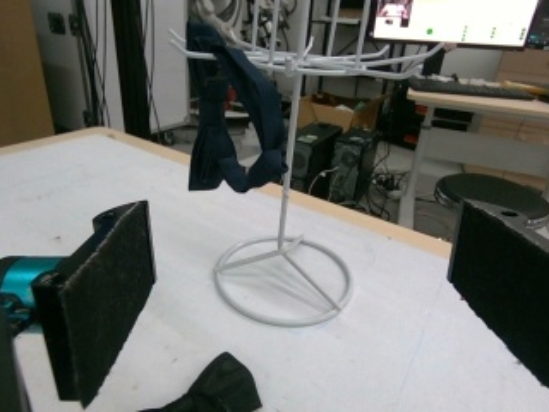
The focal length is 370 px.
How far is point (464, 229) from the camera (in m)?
0.094
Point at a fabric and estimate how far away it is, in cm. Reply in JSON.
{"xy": [215, 167], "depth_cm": 30.0}
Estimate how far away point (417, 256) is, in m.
0.418
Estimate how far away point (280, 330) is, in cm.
31.2
